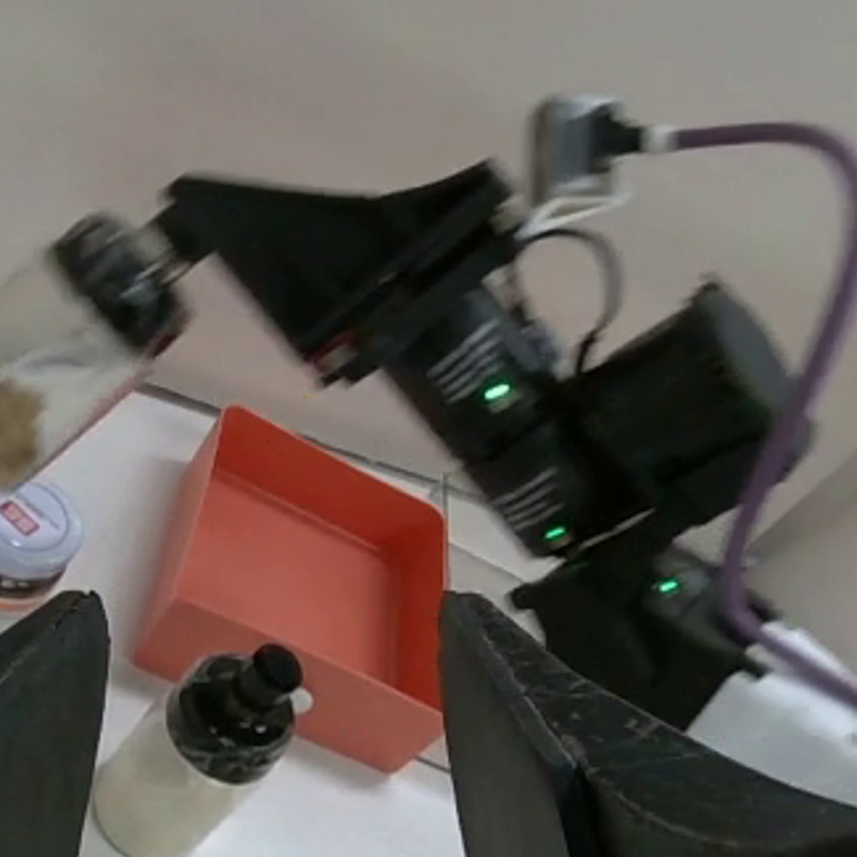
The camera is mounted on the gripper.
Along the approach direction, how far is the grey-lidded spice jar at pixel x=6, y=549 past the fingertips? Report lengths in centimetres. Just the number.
20.2
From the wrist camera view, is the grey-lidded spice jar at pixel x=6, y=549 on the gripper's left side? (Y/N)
Y
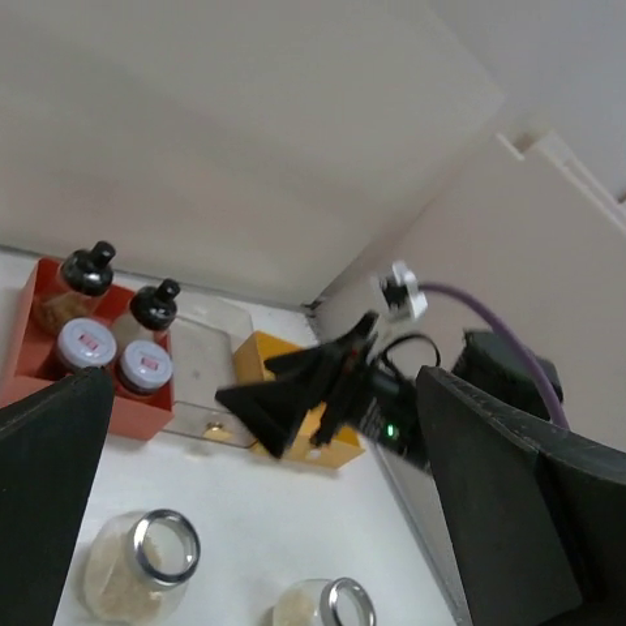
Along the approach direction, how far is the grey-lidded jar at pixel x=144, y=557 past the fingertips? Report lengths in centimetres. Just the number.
3.5
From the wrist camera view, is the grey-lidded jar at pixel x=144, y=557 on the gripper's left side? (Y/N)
Y
